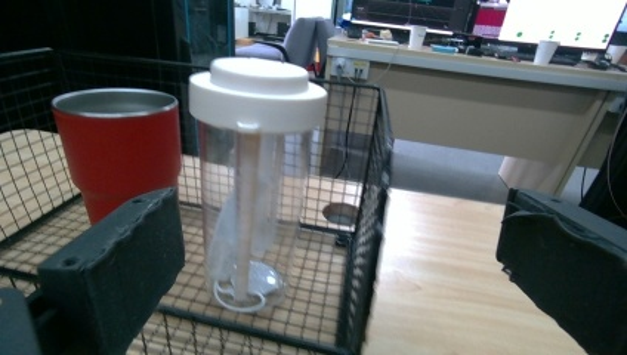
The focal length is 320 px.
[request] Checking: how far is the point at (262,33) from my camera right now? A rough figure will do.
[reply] From the viewpoint of this photo, the point at (262,33) is 4.4m away.
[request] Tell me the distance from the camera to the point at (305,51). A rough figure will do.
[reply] The range from the camera to the point at (305,51) is 3.3m.
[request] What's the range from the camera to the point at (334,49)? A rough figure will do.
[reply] The point at (334,49) appears at a camera distance of 1.4m.
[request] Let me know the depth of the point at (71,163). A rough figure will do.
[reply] The estimated depth of the point at (71,163) from the camera is 0.2m.
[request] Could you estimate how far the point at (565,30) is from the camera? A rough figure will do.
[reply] The point at (565,30) lies at roughly 1.5m from the camera.
